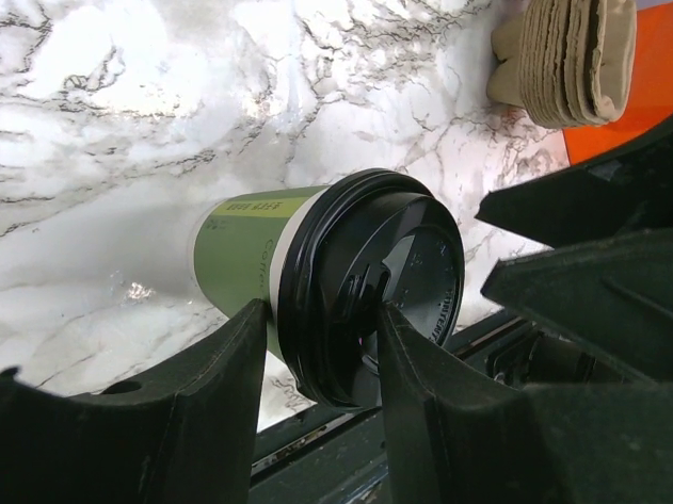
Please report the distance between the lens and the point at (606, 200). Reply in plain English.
Roughly 0.192 m.
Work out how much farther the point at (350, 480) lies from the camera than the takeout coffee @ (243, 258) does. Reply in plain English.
Looks like 0.175 m.
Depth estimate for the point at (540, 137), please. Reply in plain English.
0.462 m or so.
